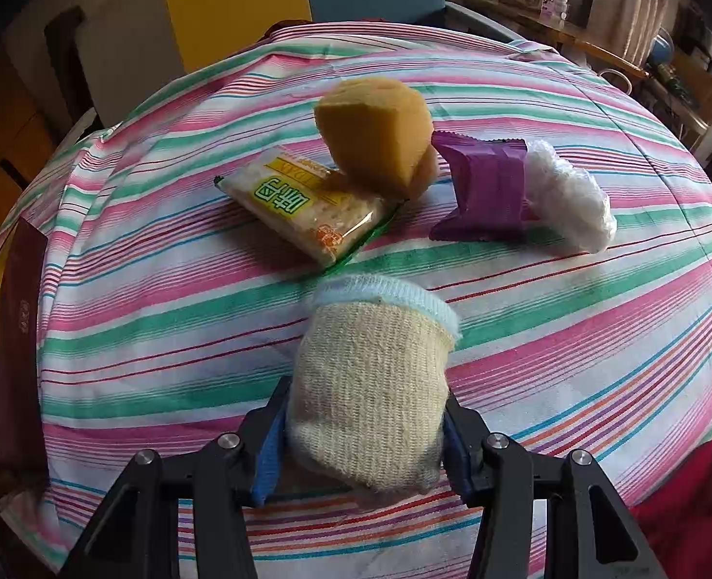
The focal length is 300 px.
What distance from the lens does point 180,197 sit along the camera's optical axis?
18.5 cm

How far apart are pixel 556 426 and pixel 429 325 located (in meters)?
0.083

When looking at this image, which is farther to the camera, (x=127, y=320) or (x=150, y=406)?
(x=127, y=320)

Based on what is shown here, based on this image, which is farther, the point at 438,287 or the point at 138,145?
the point at 138,145

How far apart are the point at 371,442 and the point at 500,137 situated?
224 mm

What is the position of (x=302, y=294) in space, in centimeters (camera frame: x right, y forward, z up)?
(-2.6, 14.2, -0.2)

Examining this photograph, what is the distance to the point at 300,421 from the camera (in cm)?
8.7

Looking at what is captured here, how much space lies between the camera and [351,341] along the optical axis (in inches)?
3.56

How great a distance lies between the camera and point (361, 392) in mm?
84

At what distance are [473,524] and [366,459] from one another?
2.57 inches

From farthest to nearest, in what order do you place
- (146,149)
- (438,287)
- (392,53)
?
(392,53)
(146,149)
(438,287)

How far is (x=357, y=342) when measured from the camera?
0.090m

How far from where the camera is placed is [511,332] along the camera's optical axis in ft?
0.410

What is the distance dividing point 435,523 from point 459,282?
0.364ft

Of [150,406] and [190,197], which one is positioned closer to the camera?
[150,406]

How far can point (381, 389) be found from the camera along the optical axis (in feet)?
0.276

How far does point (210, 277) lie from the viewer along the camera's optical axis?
15.2 cm

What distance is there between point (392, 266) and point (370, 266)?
0.011 m

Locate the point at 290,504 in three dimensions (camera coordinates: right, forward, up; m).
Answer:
(-0.027, 0.097, -0.088)

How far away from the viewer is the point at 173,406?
0.119 meters

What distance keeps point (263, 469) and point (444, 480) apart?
7.3cm

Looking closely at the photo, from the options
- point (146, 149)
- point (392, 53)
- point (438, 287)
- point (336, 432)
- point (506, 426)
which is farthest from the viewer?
point (392, 53)

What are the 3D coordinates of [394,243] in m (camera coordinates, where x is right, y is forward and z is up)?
(0.020, 0.152, 0.024)
